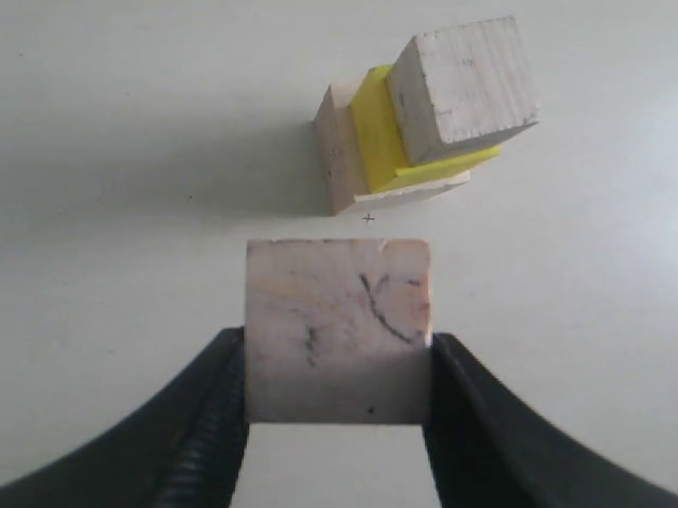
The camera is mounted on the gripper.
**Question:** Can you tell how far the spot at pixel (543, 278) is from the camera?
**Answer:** Approx. 434 mm.

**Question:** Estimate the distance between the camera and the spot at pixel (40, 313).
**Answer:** Approx. 363 mm.

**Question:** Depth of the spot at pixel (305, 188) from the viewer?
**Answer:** Approx. 404 mm.

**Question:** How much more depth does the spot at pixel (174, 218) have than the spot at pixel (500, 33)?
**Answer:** Approx. 151 mm.

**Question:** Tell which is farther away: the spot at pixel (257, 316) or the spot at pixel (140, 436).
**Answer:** The spot at pixel (257, 316).

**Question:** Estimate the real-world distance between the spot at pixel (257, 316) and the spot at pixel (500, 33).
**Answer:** Approx. 186 mm.

